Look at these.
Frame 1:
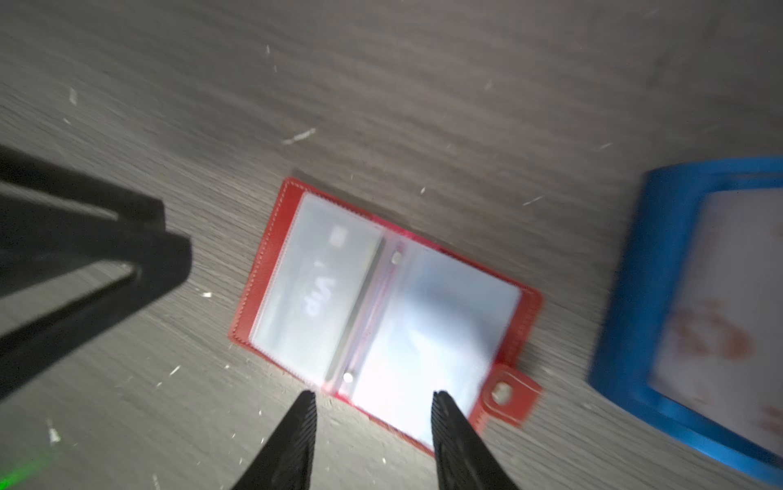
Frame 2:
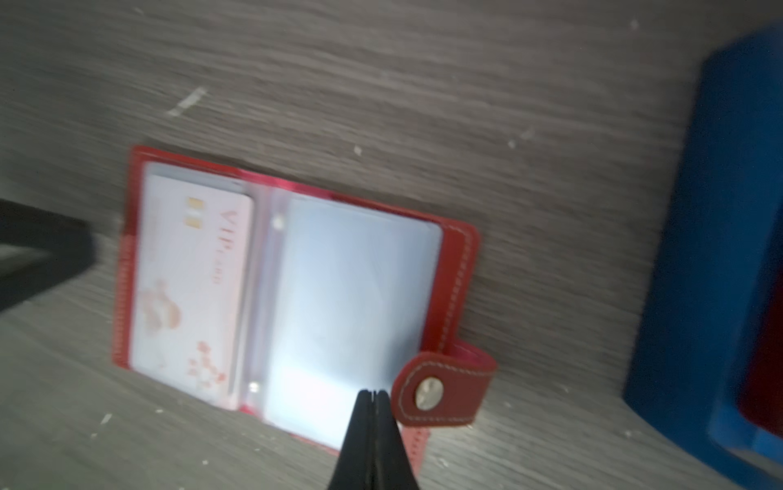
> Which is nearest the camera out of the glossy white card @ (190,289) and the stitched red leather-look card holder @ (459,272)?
the stitched red leather-look card holder
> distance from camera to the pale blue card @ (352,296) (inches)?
4.1 inches
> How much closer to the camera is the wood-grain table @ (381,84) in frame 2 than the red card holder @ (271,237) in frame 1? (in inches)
2.8 inches
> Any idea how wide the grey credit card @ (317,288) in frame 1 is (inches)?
2.2 inches
